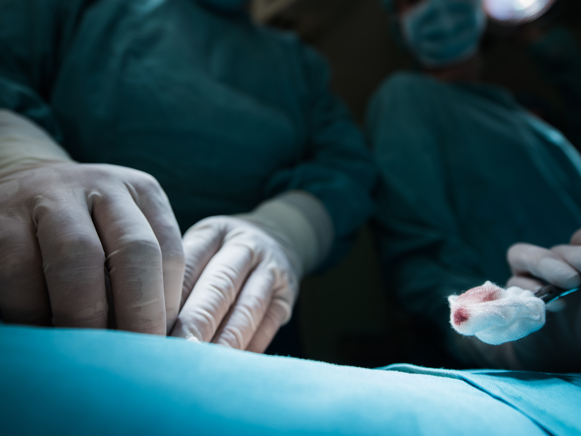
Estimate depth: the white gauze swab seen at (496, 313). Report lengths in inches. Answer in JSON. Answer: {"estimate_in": 8.9}
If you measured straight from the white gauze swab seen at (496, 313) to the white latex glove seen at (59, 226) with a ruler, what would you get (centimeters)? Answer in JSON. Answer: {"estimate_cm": 21.8}
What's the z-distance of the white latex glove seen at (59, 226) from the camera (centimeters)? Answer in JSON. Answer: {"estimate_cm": 23.3}
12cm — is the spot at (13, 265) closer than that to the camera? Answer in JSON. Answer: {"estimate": false}
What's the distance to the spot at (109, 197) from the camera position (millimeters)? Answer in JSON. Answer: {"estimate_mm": 263}
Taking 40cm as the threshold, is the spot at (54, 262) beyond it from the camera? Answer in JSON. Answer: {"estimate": false}
